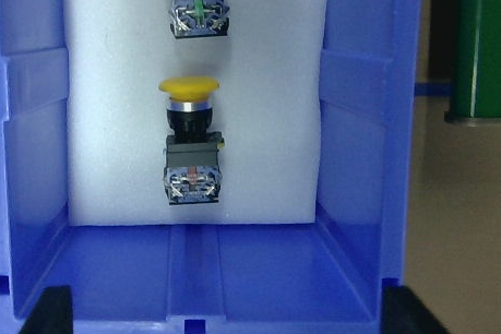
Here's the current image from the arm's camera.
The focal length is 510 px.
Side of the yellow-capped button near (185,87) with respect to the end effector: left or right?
Left, no doubt.

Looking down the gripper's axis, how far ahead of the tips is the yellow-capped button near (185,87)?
Approx. 13.5 cm.

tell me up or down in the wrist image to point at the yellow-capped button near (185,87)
Head up to aim at the yellow-capped button near (185,87).

